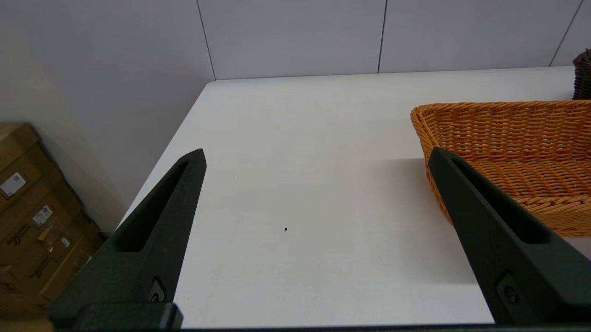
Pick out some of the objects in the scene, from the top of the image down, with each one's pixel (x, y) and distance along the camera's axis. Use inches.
1. brown cardboard box: [15, 138]; 32.2 in
2. brown wicker basket: [538, 153]; 16.8 in
3. brown cardboard box: [19, 175]; 32.7 in
4. brown cardboard box: [30, 198]; 34.0 in
5. brown cardboard box: [22, 223]; 33.1 in
6. brown cardboard box: [81, 252]; 41.6 in
7. brown cardboard box: [28, 276]; 34.0 in

